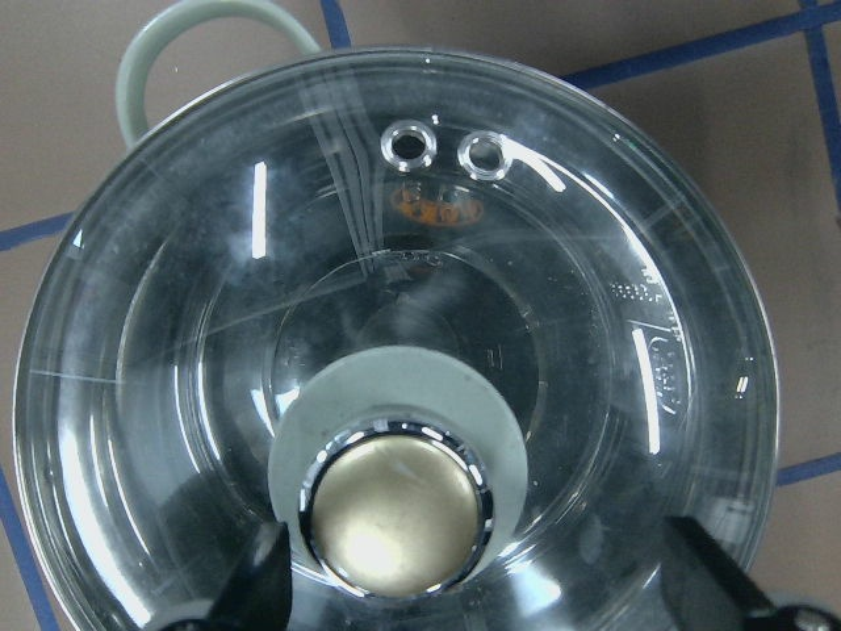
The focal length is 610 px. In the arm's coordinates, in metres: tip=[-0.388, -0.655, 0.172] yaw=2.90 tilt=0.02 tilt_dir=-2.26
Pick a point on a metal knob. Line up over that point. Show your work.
Metal knob: at (398, 510)
Going straight down, the gripper lands at: (471, 535)
Error right in the image ≈ -0.017 m
Error up in the image ≈ 0.016 m
Image right, in the arm's axes = (cos(yaw), sin(yaw)) = (cos(2.90), sin(2.90)) = (-0.971, 0.239)
Image up, in the arm's axes = (-sin(yaw), cos(yaw)) = (-0.239, -0.971)
Move = error right * image right + error up * image up = -0.017 * (-0.971, 0.239) + 0.016 * (-0.239, -0.971) = (0.013, -0.020) m
Goal = tip + move = (-0.388, -0.655) + (0.013, -0.020) = (-0.375, -0.675) m
Length of the move = sqrt(0.013^2 + (-0.020)^2) = 0.024 m
Lined up before the move (within 0.02 m)? 0.024 >= 0.02, so no
